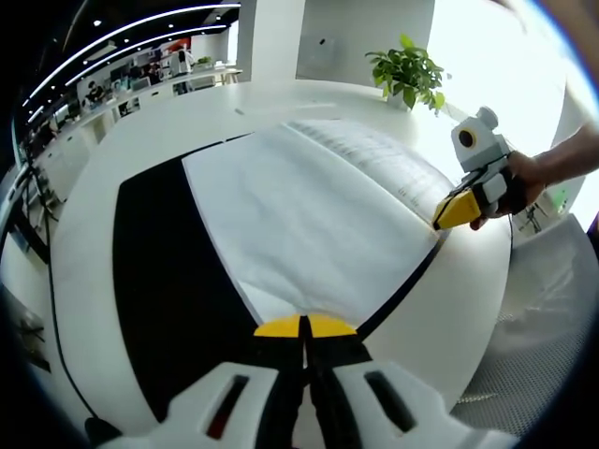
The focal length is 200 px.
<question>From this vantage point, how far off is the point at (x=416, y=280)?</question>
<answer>147 millimetres</answer>
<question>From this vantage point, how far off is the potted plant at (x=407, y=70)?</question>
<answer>531 millimetres</answer>
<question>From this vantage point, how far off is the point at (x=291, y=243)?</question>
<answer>159 millimetres</answer>
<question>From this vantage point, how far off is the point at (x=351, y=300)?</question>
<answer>131 millimetres</answer>
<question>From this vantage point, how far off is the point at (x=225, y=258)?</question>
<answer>145 millimetres</answer>
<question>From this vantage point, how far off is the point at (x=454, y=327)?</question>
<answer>116 millimetres</answer>
